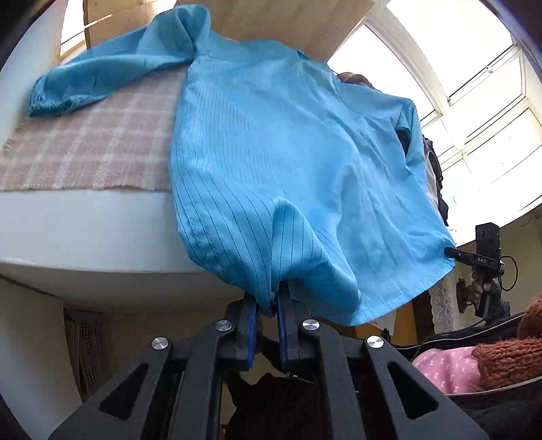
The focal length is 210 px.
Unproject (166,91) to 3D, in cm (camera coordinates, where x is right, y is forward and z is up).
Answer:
(-14.8, 22.8, 20.1)

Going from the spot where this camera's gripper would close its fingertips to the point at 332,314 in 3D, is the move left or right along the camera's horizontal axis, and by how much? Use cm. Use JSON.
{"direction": "right", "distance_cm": 5.1}

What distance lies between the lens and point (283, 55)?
325 mm

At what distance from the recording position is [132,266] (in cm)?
14.1

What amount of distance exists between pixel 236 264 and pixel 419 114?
4.804 ft

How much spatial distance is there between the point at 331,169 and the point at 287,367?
8.56 inches

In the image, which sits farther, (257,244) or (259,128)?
(259,128)

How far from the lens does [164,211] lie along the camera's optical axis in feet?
0.571

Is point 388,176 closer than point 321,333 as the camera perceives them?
No

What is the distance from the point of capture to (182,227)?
10.1 cm

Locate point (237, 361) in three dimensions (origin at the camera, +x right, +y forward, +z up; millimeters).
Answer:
(-11, 64, -48)

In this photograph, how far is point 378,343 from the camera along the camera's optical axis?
62 millimetres

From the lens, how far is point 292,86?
0.287 metres

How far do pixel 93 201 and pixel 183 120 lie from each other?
113 millimetres

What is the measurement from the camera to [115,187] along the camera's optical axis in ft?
0.508

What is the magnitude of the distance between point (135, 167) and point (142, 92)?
14.3cm

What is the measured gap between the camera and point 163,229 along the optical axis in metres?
0.167

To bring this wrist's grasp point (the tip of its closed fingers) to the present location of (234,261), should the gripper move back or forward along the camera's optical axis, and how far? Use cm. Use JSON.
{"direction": "back", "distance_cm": 3.5}

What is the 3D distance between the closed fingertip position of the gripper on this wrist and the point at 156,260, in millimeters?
95

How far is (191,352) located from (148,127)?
0.240m

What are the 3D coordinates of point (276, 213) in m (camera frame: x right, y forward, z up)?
(0.004, 0.112, 0.009)

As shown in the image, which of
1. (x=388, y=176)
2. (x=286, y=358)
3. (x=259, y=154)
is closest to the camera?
(x=286, y=358)

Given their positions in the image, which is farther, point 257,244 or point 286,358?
point 257,244

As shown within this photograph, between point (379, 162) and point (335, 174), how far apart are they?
0.156m

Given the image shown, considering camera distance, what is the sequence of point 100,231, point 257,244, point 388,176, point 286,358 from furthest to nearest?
1. point 388,176
2. point 100,231
3. point 257,244
4. point 286,358

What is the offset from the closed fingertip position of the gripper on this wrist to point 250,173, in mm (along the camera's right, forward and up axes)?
(-15, 44, 83)

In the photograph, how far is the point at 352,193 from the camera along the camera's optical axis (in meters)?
0.230
